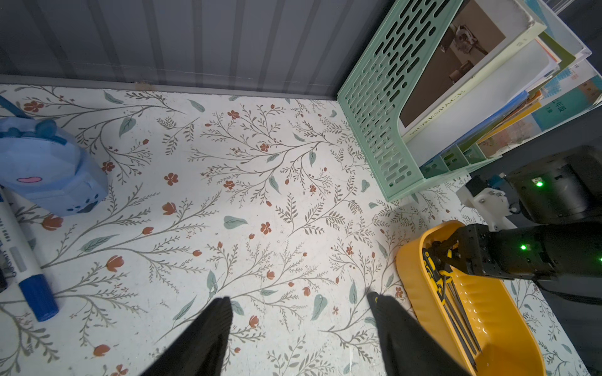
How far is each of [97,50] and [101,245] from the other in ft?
0.811

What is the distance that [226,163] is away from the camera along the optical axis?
0.316 meters

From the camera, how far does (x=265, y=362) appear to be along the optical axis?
0.237 metres

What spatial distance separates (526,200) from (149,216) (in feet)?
1.358

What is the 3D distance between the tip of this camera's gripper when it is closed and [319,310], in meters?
0.213

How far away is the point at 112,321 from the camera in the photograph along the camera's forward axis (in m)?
0.205

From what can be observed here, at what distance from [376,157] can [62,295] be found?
18.07 inches

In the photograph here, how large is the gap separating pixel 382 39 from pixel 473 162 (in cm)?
33.3

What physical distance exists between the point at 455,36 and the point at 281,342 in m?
0.421

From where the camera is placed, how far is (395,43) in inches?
13.38

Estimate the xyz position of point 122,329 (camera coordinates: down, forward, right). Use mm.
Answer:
(130, 205, -174)

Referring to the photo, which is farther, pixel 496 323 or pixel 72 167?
pixel 496 323

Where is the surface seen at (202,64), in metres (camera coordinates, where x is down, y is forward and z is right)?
(-0.190, 0.346, -0.161)

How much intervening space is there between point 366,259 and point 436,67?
0.936 feet

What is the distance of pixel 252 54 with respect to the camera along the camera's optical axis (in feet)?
1.171

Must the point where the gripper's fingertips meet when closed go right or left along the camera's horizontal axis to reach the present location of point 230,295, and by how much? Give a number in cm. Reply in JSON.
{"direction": "left", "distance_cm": 8.3}

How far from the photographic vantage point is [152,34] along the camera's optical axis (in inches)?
11.33

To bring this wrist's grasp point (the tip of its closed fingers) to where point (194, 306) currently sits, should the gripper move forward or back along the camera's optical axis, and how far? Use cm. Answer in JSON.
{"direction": "forward", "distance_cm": 13.8}

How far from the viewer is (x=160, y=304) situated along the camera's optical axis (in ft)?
0.733

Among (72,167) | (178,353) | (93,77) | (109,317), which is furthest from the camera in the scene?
(93,77)

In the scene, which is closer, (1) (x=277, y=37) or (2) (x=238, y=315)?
(2) (x=238, y=315)

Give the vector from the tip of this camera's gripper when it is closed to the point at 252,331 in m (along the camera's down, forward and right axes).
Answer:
(0.105, 0.149, -0.055)

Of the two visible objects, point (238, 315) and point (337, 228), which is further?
point (337, 228)

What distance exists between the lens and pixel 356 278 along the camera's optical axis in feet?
1.051

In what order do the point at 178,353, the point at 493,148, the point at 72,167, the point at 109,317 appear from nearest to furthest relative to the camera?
the point at 178,353, the point at 72,167, the point at 109,317, the point at 493,148

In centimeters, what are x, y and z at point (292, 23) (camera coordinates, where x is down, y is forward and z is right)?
(-24.3, 33.2, -1.3)

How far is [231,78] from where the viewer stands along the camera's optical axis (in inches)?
15.10
